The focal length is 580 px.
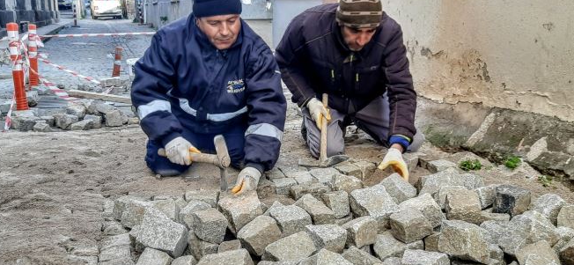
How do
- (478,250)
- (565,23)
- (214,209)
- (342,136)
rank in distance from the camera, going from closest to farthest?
(478,250) < (214,209) < (565,23) < (342,136)

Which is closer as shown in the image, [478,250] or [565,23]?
[478,250]

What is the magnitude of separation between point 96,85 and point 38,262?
563 centimetres

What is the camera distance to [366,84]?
14.0ft

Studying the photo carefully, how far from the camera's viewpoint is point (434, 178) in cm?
338

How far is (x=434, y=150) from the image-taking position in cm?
451

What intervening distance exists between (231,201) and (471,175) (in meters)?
1.41

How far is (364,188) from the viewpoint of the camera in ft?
10.5

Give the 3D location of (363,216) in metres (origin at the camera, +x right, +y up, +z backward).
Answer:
(0.39, -0.43, -3.01)

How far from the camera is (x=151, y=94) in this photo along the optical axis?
363 centimetres

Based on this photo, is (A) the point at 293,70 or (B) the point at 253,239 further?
(A) the point at 293,70

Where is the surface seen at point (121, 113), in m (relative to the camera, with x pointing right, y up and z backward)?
(-1.65, 0.19, -5.81)

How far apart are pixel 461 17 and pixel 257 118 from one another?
204 cm

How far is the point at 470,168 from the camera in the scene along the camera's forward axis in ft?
13.0

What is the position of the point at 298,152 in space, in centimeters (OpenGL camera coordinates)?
(9, -16, -453)

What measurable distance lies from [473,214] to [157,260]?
156 centimetres

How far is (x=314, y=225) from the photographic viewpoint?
2.77 meters

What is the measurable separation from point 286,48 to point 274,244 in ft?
6.65

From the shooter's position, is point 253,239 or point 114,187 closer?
point 253,239

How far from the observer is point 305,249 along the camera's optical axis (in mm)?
2613

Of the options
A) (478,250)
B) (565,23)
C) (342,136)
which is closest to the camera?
(478,250)

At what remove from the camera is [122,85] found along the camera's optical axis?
320 inches

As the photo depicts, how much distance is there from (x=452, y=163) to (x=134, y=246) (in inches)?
85.5
